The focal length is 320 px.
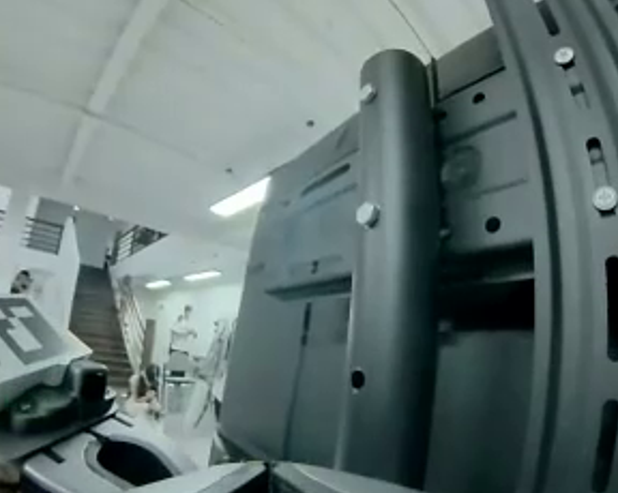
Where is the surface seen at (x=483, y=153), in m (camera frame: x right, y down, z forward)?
(0.107, -0.060, 0.193)

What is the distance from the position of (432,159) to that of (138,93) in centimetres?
238.7

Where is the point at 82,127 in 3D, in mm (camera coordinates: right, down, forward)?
(-1744, -1011, 2224)

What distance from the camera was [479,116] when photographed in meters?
0.201

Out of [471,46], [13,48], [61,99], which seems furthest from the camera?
[61,99]

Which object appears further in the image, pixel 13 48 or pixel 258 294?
pixel 13 48

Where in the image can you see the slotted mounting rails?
(563, 114)

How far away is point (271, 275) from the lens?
372mm

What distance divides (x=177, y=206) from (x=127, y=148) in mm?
1165

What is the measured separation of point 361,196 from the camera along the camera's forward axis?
0.197 metres

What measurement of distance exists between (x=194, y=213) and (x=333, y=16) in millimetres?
2853

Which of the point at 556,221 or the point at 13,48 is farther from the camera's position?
the point at 13,48

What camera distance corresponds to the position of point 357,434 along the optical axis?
145mm

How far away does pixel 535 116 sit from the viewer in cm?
16.6

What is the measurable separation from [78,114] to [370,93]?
8.918 feet

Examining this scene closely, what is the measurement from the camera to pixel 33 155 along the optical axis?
244.2 centimetres

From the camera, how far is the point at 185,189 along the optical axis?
329.2 centimetres

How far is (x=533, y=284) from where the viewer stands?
0.550 feet
